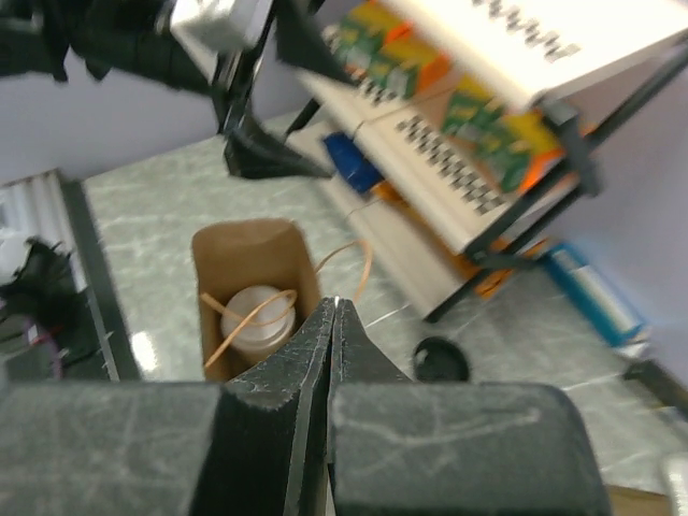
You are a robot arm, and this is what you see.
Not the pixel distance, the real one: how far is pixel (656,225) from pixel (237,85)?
approx 60 centimetres
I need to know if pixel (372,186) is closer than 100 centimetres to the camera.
Yes
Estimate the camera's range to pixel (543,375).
66 centimetres, roughly.
